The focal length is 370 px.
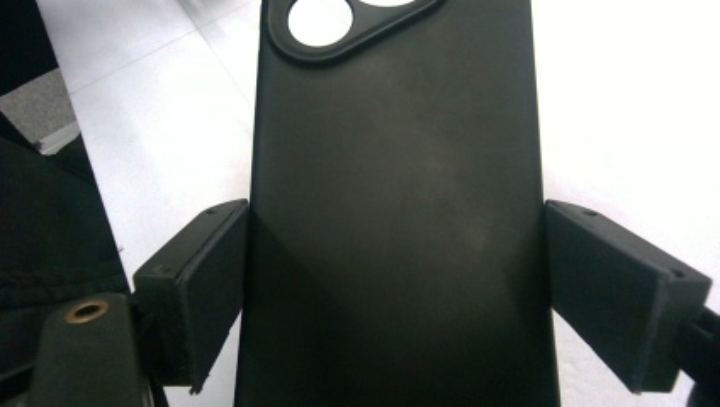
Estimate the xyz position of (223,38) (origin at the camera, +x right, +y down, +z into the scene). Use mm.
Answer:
(-104, -127, 281)

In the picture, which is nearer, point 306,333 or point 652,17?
point 306,333

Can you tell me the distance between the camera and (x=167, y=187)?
22.6 cm

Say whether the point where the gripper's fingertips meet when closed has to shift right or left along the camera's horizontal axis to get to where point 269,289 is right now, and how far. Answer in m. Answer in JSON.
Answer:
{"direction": "left", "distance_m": 0.029}

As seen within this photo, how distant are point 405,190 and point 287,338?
42 mm

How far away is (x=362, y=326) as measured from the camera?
81mm

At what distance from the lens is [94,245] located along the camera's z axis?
0.760ft

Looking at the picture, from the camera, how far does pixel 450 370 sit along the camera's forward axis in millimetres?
81

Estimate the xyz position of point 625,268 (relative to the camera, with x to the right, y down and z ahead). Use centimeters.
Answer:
(4.8, 1.2, 6.6)

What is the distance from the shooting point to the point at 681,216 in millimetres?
180

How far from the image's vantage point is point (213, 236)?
6.9 centimetres

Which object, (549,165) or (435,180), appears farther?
(549,165)

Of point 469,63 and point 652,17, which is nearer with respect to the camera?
point 469,63

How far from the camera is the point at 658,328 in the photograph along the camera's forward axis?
0.200 feet

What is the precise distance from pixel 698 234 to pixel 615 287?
0.514 feet

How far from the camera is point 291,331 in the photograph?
8.0cm

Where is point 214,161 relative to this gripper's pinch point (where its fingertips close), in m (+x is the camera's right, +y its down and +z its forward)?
(-0.099, -0.032, 0.117)

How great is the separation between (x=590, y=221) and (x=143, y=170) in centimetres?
24.4

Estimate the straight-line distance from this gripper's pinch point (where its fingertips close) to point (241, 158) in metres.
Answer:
0.145

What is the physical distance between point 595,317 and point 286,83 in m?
0.083

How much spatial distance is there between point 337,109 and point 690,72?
0.807 feet

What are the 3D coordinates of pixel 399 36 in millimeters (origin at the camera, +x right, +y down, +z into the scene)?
(10, -40, 89)

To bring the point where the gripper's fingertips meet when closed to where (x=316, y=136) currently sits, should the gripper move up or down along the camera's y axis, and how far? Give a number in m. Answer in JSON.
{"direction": "up", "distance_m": 0.022}

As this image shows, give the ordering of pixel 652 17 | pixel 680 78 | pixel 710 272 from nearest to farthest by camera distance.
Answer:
pixel 710 272
pixel 680 78
pixel 652 17

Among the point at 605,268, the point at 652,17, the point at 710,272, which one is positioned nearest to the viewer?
the point at 605,268

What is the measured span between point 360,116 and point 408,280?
39 millimetres

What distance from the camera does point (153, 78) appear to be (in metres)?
0.270
